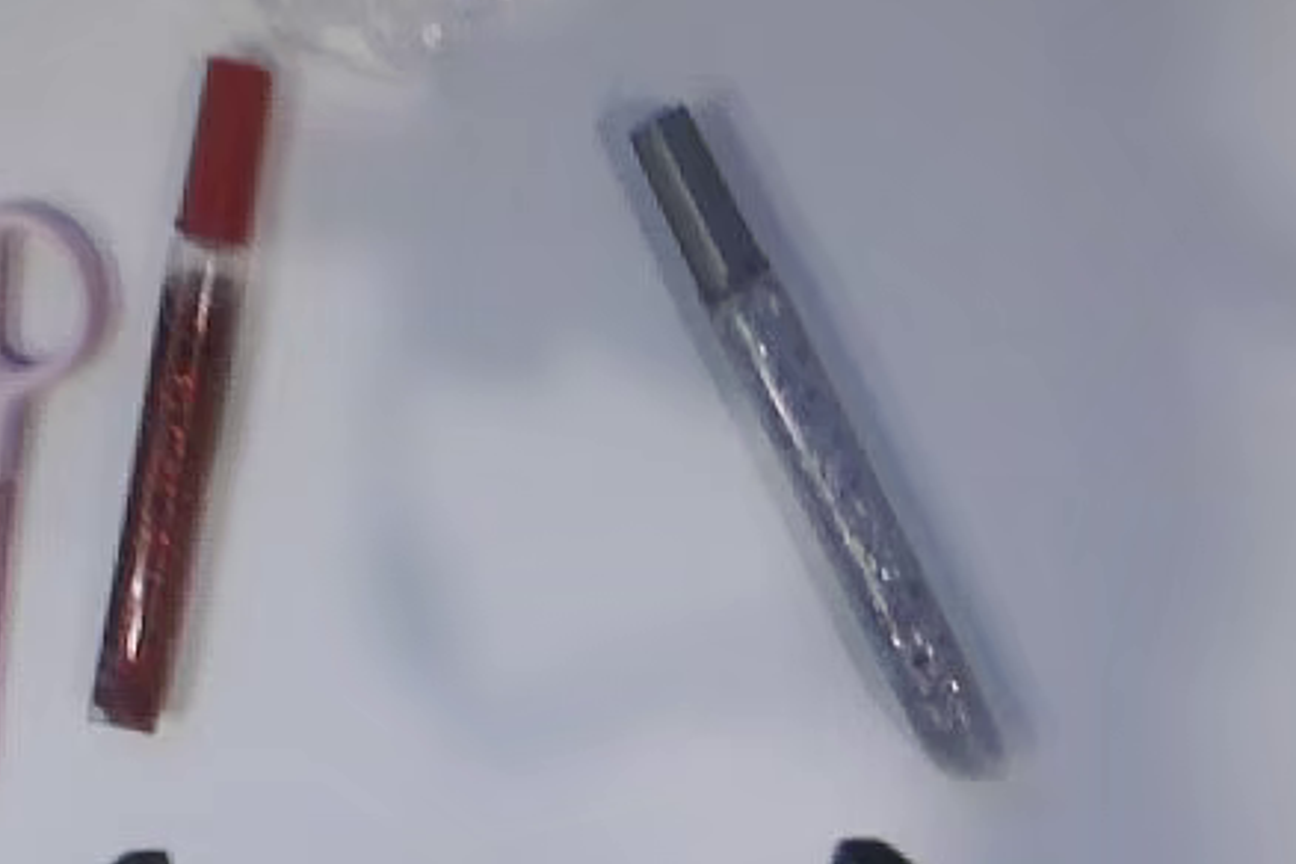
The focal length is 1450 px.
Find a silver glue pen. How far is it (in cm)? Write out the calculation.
Location: (764, 341)
Endpoints: (654, 119), (979, 776)
Apparent size = sqrt((979 - 654)**2 + (776 - 119)**2) = 733 px
True size ~ 13.1 cm
Depth = focal length * true size / apparent size = 1450 * 13.1 / 733 = 25.9 cm
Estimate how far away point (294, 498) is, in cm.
29.0
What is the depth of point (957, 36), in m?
0.25
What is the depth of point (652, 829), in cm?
28.7
